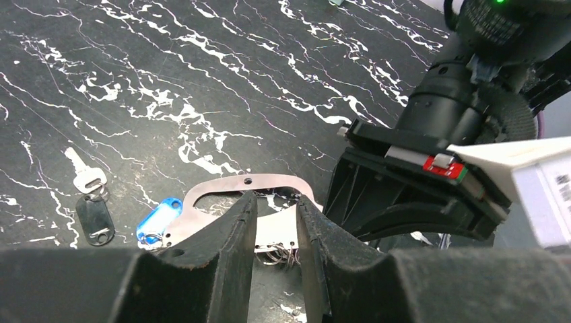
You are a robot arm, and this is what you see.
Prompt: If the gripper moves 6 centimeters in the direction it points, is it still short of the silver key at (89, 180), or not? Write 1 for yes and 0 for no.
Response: 1

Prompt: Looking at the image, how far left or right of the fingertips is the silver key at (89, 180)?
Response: Left: 17.3 centimeters

